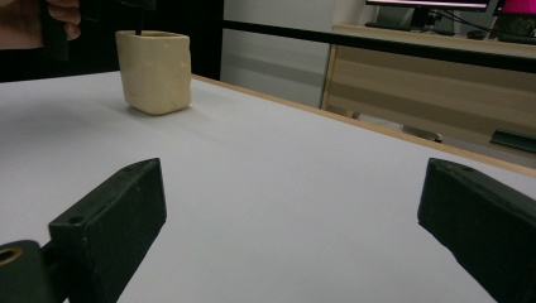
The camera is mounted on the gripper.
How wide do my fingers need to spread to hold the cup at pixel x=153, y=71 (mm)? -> 98 millimeters
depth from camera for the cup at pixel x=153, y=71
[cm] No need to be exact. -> 37 centimeters
